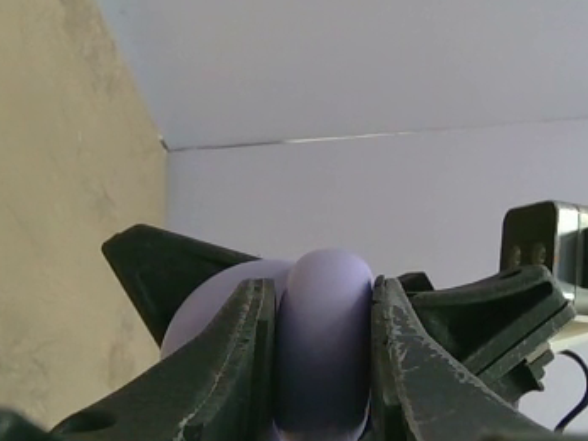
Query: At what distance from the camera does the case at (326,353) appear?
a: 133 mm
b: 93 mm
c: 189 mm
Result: a: 133 mm
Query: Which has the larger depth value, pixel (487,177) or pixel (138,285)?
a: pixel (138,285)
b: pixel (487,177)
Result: b: pixel (487,177)
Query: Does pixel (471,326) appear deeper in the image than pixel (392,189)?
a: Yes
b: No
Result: b: No
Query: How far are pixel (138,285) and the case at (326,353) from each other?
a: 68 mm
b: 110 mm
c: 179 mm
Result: a: 68 mm
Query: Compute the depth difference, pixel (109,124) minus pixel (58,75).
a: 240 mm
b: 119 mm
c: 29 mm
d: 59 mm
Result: b: 119 mm
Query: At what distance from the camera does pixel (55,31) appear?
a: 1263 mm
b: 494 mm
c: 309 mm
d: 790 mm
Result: b: 494 mm
